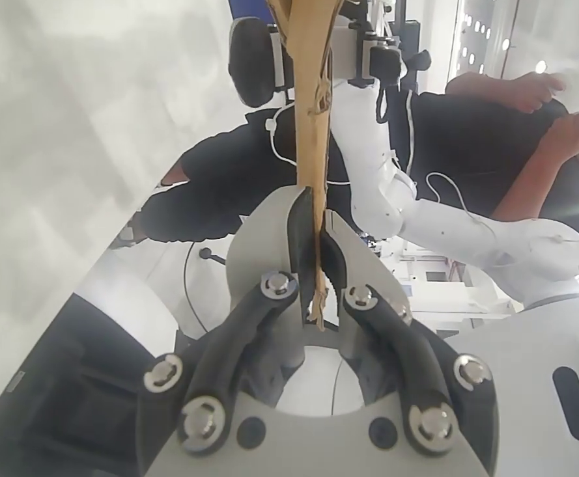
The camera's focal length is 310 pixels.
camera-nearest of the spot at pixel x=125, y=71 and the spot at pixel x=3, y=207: the spot at pixel x=3, y=207
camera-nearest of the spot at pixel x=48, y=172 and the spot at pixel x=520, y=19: the spot at pixel x=48, y=172
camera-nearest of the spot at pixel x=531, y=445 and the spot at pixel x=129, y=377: the spot at pixel x=531, y=445
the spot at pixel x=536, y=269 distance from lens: 17.4 inches
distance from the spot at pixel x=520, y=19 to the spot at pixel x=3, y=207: 307.6 inches
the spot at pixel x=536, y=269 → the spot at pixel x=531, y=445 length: 10.5 inches
